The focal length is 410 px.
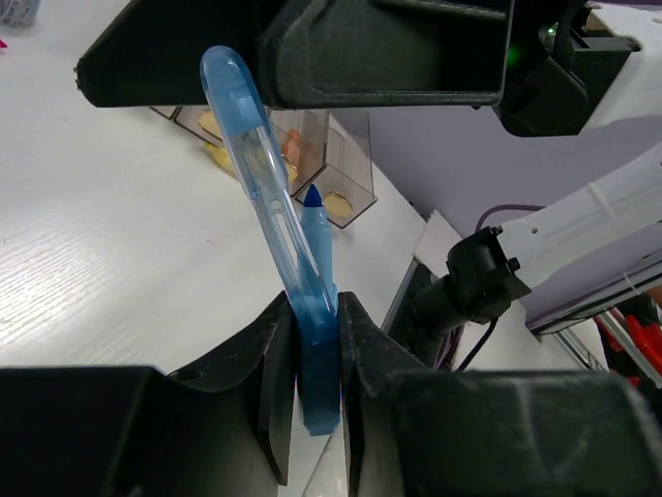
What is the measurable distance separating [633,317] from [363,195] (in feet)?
3.192

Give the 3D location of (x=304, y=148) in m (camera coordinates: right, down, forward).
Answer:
(-0.037, -0.134, 0.511)

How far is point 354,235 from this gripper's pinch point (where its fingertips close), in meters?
0.389

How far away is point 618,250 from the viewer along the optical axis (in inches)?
26.15

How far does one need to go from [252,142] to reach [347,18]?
0.035m

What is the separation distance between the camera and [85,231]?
0.297 m

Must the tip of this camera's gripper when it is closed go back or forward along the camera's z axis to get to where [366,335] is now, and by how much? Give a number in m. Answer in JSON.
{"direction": "back", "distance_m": 0.052}

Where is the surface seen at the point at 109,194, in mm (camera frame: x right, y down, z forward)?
(-183, -49, 326)

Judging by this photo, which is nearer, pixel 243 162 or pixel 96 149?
pixel 243 162

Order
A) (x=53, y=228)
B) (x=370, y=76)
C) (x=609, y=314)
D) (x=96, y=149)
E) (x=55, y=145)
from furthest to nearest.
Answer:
1. (x=609, y=314)
2. (x=96, y=149)
3. (x=55, y=145)
4. (x=53, y=228)
5. (x=370, y=76)

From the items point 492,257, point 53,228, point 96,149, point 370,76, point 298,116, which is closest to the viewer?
point 370,76

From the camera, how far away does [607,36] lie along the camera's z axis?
0.748 feet

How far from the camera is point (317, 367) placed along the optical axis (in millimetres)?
115

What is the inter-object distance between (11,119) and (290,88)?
332mm

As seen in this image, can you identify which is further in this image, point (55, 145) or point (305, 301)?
point (55, 145)

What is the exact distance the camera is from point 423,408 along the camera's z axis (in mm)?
32

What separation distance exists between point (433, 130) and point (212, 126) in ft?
1.385

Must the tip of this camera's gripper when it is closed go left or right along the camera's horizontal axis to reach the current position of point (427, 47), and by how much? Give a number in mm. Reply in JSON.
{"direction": "right", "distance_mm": 32}

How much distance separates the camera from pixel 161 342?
29.1 centimetres

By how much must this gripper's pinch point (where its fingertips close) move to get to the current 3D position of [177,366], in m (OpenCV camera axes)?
(-0.106, 0.064, 0.139)

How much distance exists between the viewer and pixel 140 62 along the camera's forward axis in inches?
5.04

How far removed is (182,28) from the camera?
0.134 m

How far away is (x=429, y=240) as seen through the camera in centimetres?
67.2

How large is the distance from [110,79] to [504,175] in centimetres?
67.6

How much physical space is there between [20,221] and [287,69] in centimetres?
27.8

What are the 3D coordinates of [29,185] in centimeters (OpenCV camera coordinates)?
(-21.9, -4.9, 28.7)

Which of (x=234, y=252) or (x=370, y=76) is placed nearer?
(x=370, y=76)
